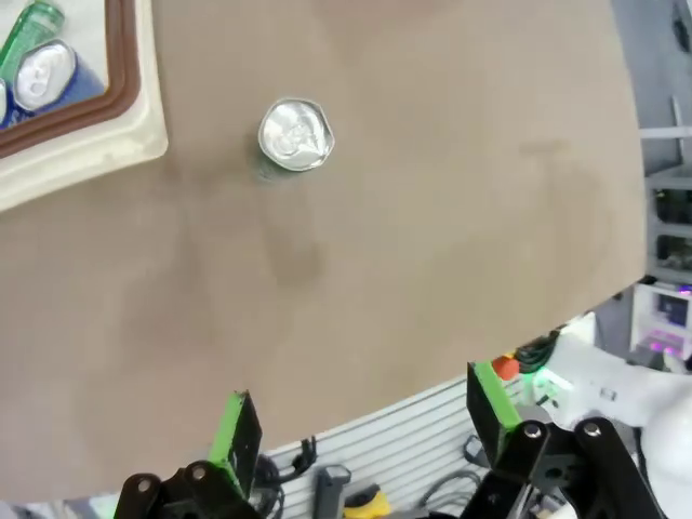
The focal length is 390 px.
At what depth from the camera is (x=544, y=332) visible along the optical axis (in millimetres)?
574

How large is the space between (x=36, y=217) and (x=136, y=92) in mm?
255

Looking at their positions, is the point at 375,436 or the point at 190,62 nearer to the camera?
the point at 190,62

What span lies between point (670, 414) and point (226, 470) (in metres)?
0.647

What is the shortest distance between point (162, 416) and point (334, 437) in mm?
312

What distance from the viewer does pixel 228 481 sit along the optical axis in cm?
8.7

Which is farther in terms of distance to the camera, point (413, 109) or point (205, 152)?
point (413, 109)

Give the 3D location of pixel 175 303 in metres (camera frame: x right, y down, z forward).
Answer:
(-0.181, 0.024, 0.370)

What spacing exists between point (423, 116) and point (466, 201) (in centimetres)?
12.0

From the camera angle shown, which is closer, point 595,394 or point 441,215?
point 441,215

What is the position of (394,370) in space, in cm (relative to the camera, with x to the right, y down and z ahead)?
(5.1, 11.3, 47.9)

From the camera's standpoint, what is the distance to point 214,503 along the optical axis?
0.256ft

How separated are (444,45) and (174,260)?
1.334 ft

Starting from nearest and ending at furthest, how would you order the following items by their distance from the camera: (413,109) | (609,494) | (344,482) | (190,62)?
(609,494)
(190,62)
(413,109)
(344,482)

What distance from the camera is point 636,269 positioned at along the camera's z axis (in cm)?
66.3

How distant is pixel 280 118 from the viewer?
0.254m

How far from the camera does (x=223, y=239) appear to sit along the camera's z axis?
377 millimetres

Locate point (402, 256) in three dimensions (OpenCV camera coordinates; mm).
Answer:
(58, -27, 453)

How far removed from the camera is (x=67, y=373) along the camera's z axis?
1.102 ft

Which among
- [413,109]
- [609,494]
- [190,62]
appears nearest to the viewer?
[609,494]

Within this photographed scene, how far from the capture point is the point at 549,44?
48.6cm

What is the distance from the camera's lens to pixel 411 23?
15.80 inches

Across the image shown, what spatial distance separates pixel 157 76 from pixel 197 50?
0.159 feet
